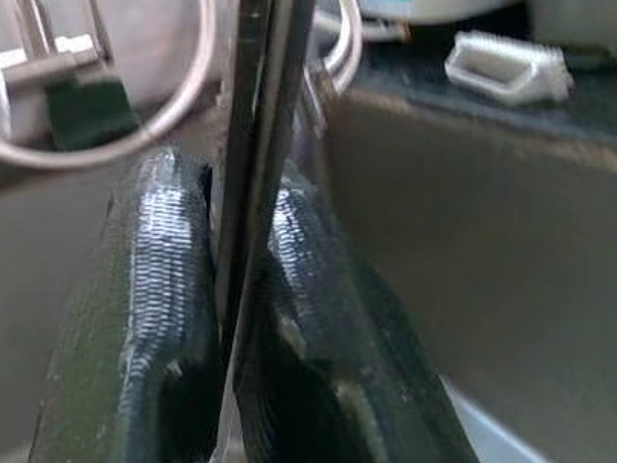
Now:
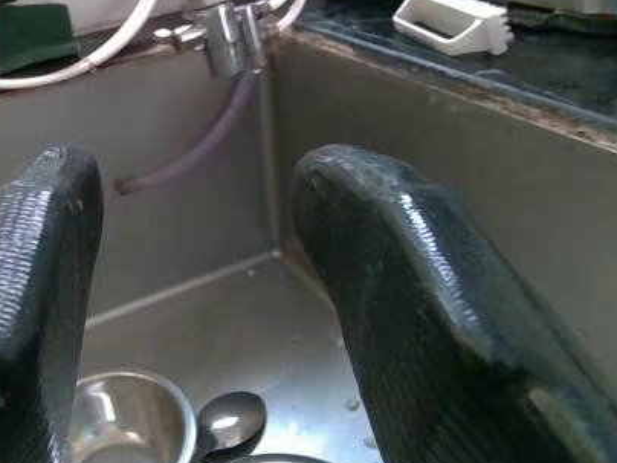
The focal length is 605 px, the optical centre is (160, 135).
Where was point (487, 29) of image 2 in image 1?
[545, 75]
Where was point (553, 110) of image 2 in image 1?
out of view
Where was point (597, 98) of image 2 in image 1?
out of view
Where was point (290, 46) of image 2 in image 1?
[344, 105]
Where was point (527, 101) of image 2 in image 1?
[600, 144]
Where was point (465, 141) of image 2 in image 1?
[537, 187]
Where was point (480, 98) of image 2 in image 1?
[549, 145]
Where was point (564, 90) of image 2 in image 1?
out of view
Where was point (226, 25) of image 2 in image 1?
hidden
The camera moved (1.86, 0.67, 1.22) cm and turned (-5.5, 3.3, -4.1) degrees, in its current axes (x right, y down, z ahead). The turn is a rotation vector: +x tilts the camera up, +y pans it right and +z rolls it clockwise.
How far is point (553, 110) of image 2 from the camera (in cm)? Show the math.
Match in image 1: out of view, so can't triangulate
Estimated depth ≈ 27.5 cm
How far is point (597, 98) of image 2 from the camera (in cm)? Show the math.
Match in image 1: out of view, so can't triangulate
Estimated depth ≈ 27.2 cm
